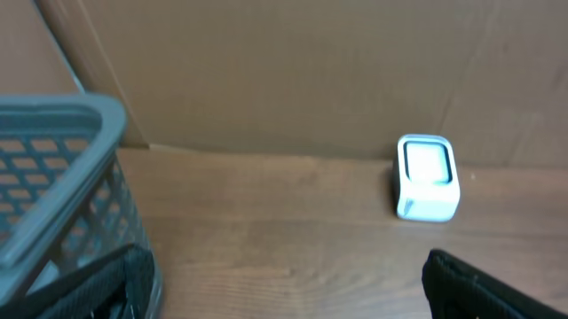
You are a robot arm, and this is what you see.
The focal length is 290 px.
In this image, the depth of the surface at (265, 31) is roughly 477 mm.
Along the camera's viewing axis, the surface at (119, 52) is 557 mm out.
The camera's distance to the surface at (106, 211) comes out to 239 mm.
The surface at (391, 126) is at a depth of 552 mm.
